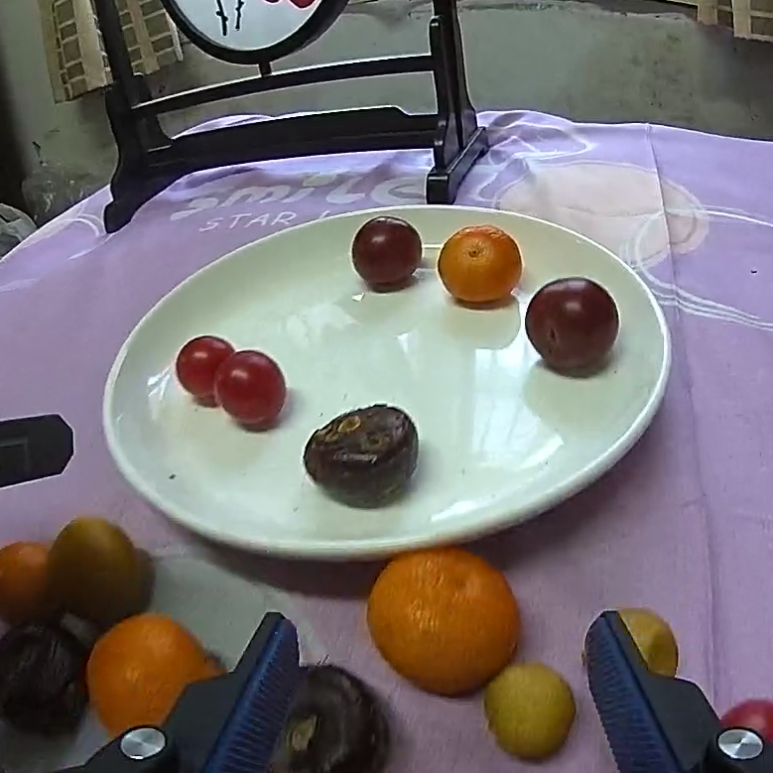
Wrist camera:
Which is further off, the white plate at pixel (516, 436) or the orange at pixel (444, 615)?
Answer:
white plate
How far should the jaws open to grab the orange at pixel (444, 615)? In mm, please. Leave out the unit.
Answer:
44
